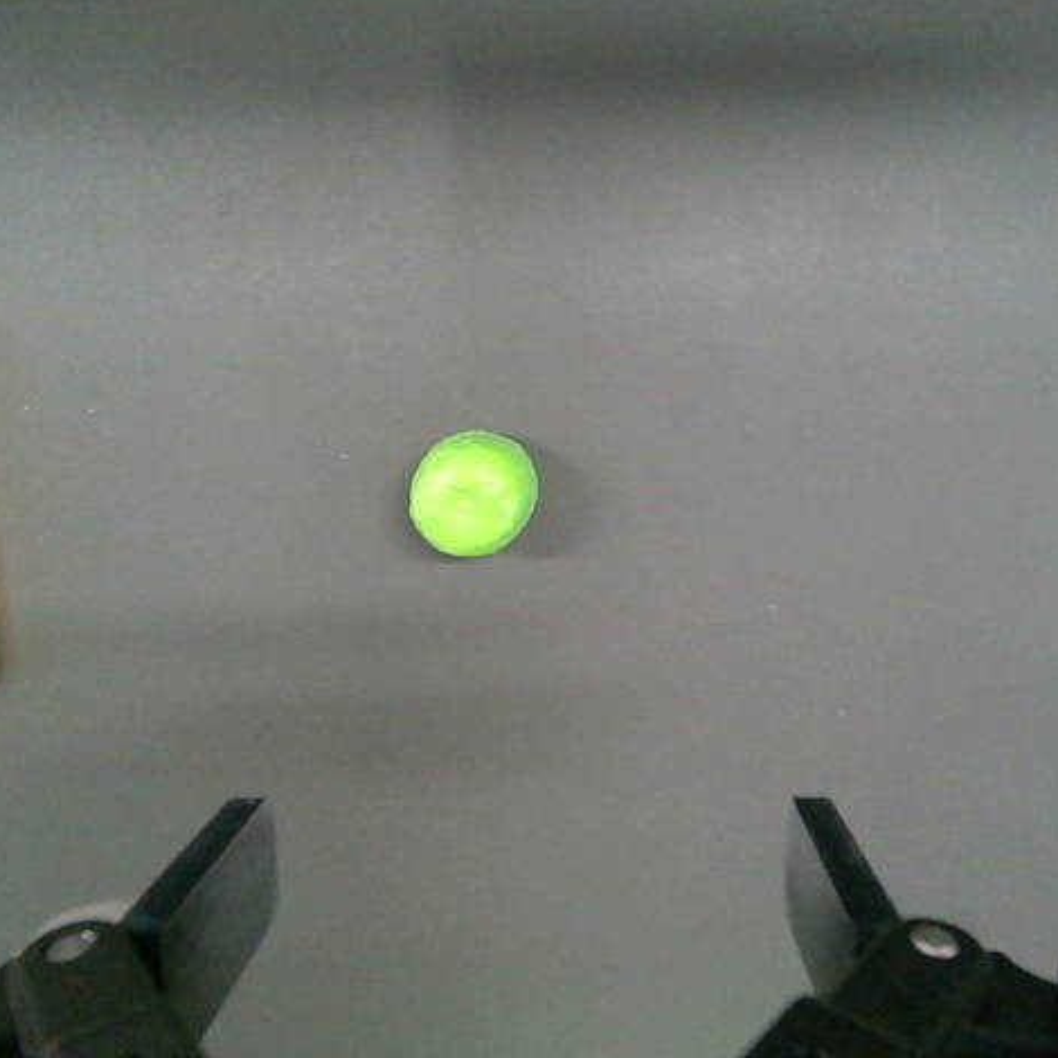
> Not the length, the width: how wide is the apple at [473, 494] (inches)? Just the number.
2.8
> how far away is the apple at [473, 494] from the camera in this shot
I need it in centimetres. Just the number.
49.3
